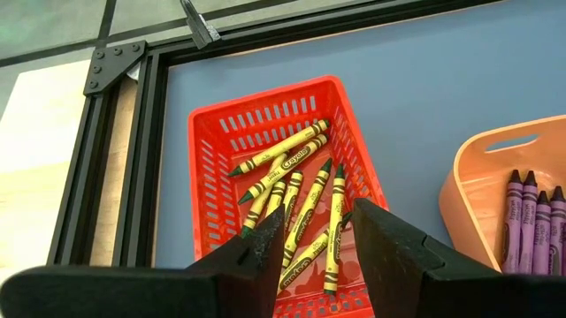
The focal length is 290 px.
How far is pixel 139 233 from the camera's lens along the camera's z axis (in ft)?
0.735

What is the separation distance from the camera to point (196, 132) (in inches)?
8.24

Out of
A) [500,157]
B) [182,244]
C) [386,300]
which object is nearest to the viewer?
[386,300]

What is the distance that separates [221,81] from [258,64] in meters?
0.043

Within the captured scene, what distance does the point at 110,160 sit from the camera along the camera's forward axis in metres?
0.273

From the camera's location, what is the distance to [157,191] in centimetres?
25.3

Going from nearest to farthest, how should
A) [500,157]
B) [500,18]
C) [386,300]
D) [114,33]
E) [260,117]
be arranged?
[386,300]
[500,157]
[260,117]
[500,18]
[114,33]

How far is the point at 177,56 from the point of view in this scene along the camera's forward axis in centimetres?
30.8

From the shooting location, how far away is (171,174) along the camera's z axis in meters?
0.260

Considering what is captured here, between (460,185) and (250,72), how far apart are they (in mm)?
218

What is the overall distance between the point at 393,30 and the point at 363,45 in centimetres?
3.7

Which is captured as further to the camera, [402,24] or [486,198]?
[402,24]

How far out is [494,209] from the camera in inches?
8.09

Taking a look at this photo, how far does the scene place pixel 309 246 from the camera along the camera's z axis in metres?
0.208

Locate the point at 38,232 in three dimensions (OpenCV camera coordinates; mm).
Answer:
(-220, 63, 253)

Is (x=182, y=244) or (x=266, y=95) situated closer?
(x=266, y=95)

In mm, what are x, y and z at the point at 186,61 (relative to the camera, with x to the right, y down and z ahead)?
(-109, -110, 313)

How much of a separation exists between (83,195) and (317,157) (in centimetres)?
20.4

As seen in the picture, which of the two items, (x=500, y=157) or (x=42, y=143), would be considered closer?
(x=500, y=157)

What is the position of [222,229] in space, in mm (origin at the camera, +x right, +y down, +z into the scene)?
(-44, 47, 202)

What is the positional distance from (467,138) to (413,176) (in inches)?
2.27

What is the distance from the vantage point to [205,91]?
11.56 inches

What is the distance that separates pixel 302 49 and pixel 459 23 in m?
0.160
